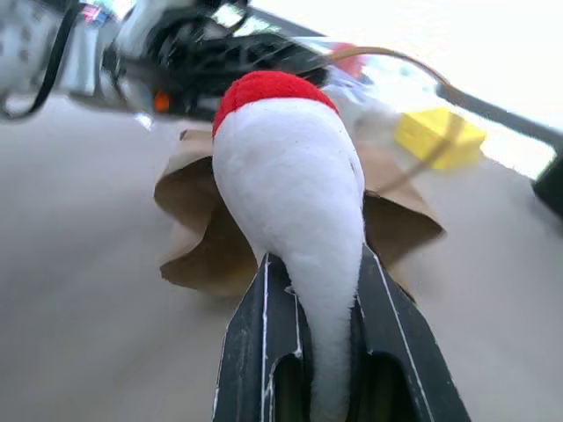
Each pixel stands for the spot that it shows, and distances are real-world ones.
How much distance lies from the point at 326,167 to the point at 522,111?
2.429 feet

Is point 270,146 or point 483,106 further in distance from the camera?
point 483,106

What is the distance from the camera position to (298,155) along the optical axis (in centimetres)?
7.2

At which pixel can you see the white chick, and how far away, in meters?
(290, 176), 0.071 meters

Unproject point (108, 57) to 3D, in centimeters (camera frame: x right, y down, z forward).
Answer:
(-11.5, -10.5, 23.2)

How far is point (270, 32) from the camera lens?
20.3 cm

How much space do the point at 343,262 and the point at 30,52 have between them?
271mm

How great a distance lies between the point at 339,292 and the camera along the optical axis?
0.063 metres

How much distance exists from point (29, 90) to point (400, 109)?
0.479 meters

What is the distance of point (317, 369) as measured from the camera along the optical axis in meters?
0.061

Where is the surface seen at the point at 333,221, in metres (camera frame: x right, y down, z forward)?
(0.011, 0.002, 0.067)

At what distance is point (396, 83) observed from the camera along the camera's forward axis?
538 millimetres

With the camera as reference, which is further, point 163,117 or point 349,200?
point 163,117

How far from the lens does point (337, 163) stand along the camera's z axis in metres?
0.074

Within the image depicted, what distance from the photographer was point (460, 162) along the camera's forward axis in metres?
0.495

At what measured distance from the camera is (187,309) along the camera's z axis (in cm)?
25.8

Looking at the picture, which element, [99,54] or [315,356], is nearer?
[315,356]
